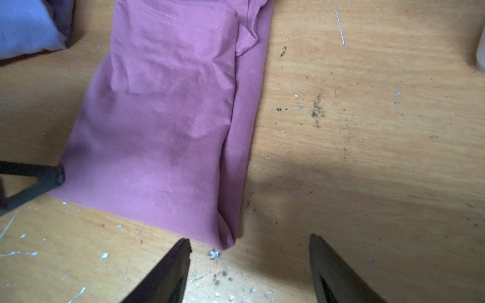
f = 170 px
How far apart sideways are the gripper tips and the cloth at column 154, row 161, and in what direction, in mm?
75 millimeters to the left

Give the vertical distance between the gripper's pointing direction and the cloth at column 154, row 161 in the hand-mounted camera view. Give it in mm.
18 millimeters up

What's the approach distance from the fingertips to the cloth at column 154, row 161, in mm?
58 millimeters

